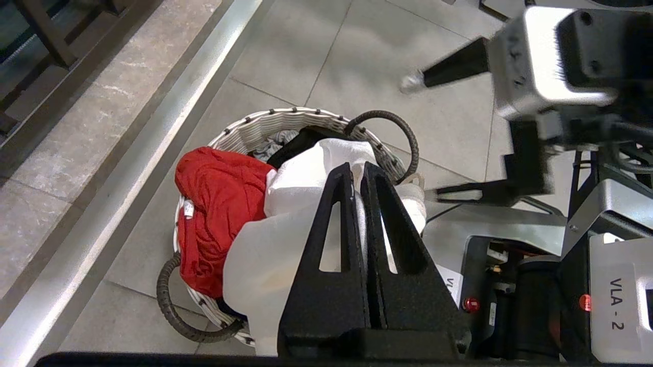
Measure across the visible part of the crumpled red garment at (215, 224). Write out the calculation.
Real span ≈ 19.5 cm
Endpoints: (204, 293), (227, 151)
Span in pixels = √((227 - 204)² + (293 - 151)²) = 144 px
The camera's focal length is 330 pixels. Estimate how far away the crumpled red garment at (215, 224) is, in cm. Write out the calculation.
Depth = focal length · real span / span in pixels = 330 · 19.5 / 144 = 44.7 cm
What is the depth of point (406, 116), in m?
1.05
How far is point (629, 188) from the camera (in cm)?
47.9
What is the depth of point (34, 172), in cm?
48.3
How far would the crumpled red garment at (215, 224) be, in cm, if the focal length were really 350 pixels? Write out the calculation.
Depth = focal length · real span / span in pixels = 350 · 19.5 / 144 = 47.4 cm
